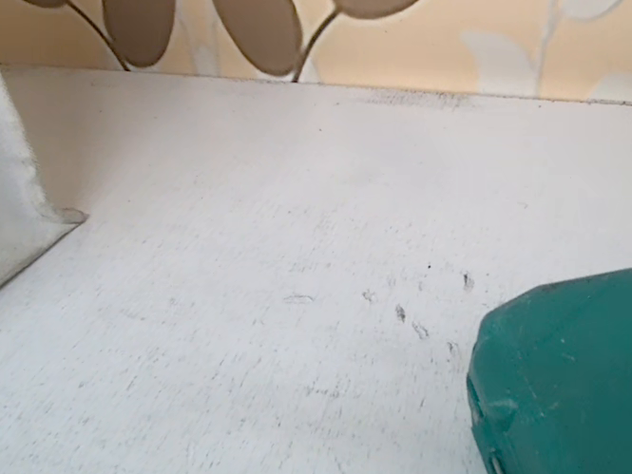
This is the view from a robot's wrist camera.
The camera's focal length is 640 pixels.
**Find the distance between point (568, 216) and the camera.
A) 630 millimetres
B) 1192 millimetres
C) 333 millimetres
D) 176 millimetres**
C)

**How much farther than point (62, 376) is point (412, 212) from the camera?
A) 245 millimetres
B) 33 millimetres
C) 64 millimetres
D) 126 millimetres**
C)

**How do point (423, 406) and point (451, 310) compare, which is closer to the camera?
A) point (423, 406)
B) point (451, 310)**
A)

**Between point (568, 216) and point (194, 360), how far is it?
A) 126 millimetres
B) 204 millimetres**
B)

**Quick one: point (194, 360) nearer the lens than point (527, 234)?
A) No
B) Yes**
B)

